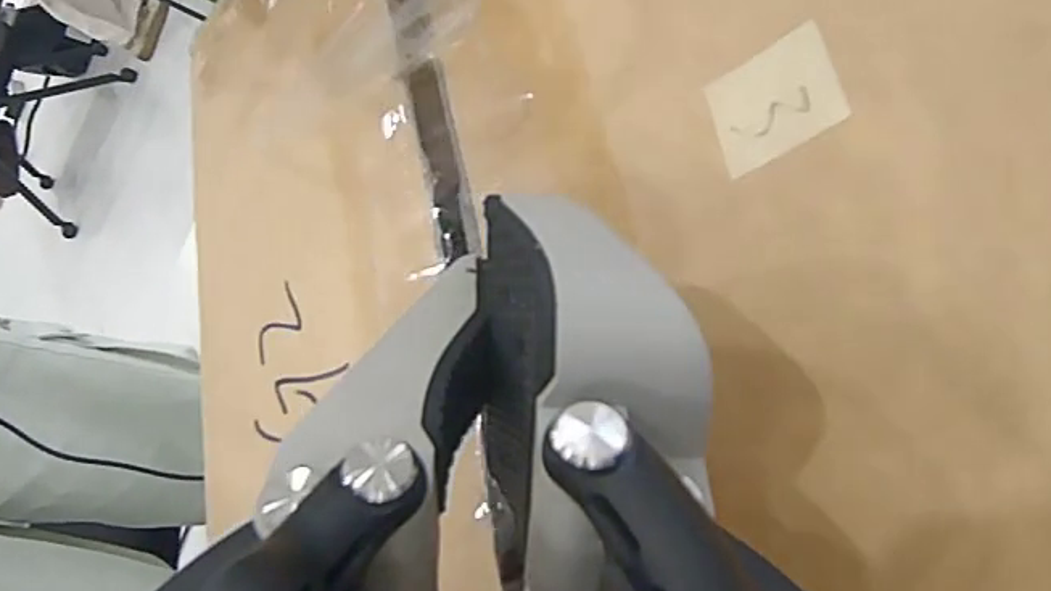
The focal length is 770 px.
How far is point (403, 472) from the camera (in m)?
0.085
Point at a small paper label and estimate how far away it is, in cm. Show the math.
Pixel: (771, 103)
Opposite edges: (719, 134), (832, 66)
Size in pixels = sqrt((832 - 719)**2 + (134 - 66)**2) = 132 px
True size ~ 2.0 cm
Depth = focal length * true size / size in pixels = 770 * 2.0 / 132 = 11.7 cm
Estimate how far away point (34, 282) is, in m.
2.764
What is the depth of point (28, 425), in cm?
67.7
